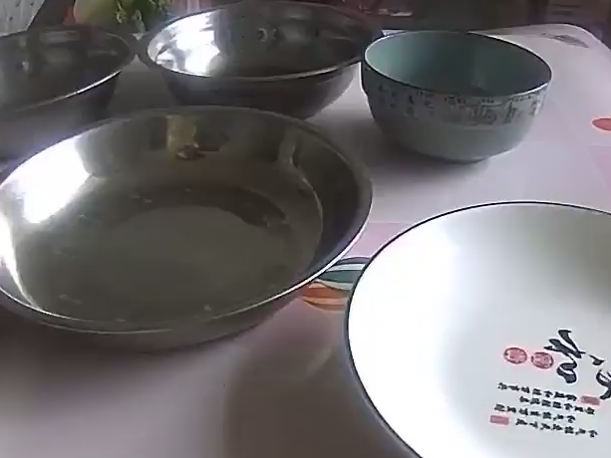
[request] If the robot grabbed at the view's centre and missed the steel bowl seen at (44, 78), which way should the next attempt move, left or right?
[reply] left
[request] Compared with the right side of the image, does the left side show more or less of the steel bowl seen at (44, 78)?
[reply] more
